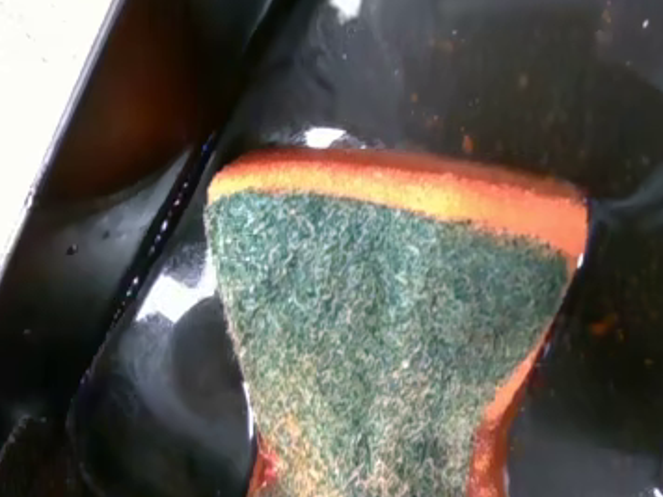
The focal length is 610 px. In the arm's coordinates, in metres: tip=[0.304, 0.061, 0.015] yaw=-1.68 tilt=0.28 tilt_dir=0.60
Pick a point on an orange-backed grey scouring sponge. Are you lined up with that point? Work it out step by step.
Orange-backed grey scouring sponge: pixel (395, 255)
Where the gripper would land: (374, 460)
Offset right in the image ≈ 0.001 m
Offset up in the image ≈ 0.032 m
Image right, in the arm's axes = (cos(yaw), sin(yaw)) = (cos(-1.68), sin(-1.68)) = (-0.109, -0.994)
Image up, in the arm's axes = (-sin(yaw), cos(yaw)) = (0.994, -0.109)
Move = offset right · image right + offset up · image up = 0.001 · (-0.109, -0.994) + 0.032 · (0.994, -0.109) = (0.032, -0.004) m
New position = tip + move = (0.304, 0.061) + (0.032, -0.004) = (0.336, 0.057) m
Distance to move = √(0.032² + (-0.004)²) = 0.032 m
Lined up (within 0.02 m)? 0.032 ≥ 0.02, so no
